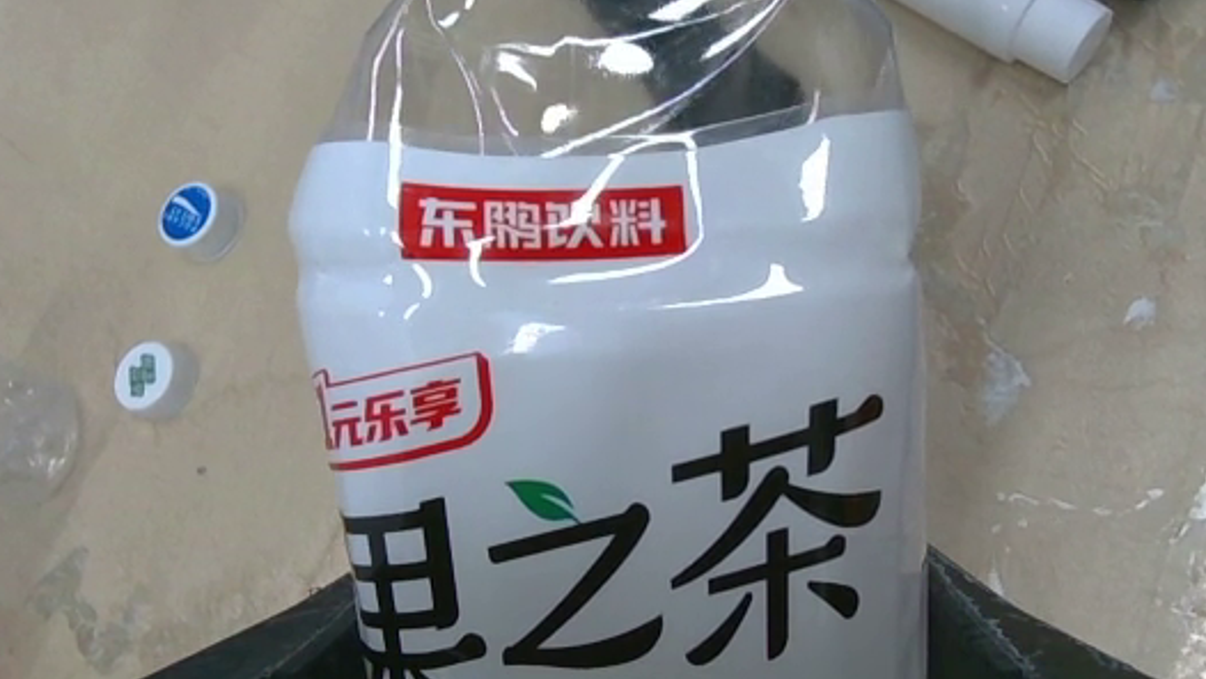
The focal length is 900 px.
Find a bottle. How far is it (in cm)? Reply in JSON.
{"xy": [606, 205], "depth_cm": 8.4}
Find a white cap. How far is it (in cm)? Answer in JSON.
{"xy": [159, 370], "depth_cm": 35.4}
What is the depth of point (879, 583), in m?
0.096
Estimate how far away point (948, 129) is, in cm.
30.5
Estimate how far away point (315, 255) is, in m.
0.085
